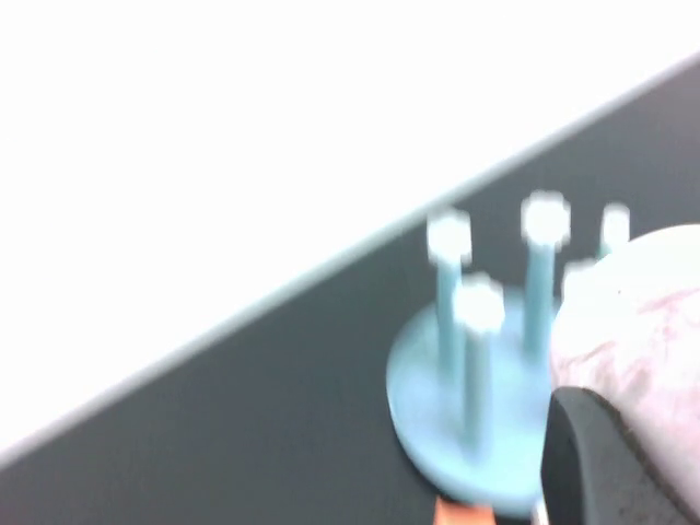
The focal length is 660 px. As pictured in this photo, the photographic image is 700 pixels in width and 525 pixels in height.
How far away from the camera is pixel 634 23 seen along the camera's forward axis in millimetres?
858

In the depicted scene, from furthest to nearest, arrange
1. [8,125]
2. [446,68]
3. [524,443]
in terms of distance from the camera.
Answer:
[446,68] > [524,443] > [8,125]

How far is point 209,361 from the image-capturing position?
2.012ft

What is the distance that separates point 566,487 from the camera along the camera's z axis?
104 millimetres

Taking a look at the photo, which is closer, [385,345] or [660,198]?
[385,345]

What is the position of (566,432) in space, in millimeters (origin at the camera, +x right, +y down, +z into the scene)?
(34, 26, 107)

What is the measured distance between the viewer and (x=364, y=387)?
57.4cm

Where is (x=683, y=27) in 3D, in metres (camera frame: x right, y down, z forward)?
(0.465, -0.340, 0.944)

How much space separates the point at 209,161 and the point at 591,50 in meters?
0.526

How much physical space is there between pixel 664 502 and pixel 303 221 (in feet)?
1.893

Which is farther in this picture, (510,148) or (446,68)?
(510,148)

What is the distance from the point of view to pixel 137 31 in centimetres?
46.5

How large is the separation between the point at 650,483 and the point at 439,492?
0.435 m

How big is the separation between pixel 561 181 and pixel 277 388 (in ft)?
1.423

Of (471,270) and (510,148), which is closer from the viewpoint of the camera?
(471,270)

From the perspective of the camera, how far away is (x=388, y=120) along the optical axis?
0.658m

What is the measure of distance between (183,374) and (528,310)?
0.310 m

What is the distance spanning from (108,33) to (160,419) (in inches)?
12.16

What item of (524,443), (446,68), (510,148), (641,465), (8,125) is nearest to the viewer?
(641,465)

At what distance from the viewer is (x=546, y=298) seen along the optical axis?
53.8cm

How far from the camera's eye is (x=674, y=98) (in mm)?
923

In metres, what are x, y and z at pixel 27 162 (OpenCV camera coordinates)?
(-0.222, -0.073, 0.460)

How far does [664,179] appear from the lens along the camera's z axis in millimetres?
781
